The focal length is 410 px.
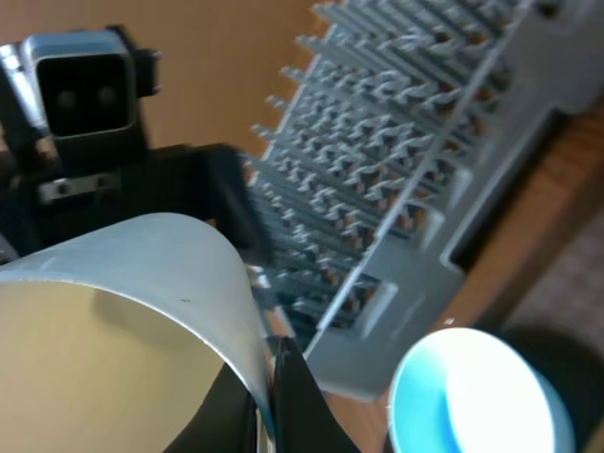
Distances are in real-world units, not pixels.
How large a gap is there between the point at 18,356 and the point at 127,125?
13.6 cm

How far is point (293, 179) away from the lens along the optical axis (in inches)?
25.05

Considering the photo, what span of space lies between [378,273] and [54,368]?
0.895ft

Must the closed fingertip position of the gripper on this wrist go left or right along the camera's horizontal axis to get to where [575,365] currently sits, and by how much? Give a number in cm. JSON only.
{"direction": "right", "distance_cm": 18.7}

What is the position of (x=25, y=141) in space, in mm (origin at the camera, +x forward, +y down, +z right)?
(229, -51, -167)

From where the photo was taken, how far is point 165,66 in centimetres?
78.3

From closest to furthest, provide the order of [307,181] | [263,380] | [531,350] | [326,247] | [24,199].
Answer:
1. [263,380]
2. [24,199]
3. [531,350]
4. [326,247]
5. [307,181]

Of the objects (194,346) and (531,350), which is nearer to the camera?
(194,346)

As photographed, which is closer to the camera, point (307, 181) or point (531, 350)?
point (531, 350)

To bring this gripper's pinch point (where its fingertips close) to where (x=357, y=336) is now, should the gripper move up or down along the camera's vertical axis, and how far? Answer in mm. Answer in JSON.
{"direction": "down", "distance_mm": 63}

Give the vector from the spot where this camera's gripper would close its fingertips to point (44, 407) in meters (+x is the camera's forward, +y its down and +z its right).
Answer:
(0.006, 0.013, -0.057)

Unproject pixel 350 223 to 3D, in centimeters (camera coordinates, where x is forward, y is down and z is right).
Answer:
(51.1, -0.4, 5.8)

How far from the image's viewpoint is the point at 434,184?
33.2cm

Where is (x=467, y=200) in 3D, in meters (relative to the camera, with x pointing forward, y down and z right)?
(0.342, -0.021, 0.132)

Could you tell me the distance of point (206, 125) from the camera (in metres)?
0.848

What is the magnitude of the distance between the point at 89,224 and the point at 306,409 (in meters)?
0.184

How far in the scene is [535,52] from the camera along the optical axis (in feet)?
1.009

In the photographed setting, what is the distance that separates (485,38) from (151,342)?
0.436 meters

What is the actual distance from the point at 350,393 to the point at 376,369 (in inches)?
1.39

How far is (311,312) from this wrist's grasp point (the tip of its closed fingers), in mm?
409

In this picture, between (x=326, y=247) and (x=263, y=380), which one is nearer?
(x=263, y=380)

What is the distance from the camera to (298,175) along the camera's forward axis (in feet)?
2.087

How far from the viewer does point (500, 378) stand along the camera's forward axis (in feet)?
1.018

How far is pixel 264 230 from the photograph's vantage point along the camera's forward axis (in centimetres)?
19.6

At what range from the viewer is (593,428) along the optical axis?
26.5 centimetres

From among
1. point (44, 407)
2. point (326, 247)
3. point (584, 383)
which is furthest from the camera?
point (326, 247)

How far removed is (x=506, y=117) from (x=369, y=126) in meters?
0.240
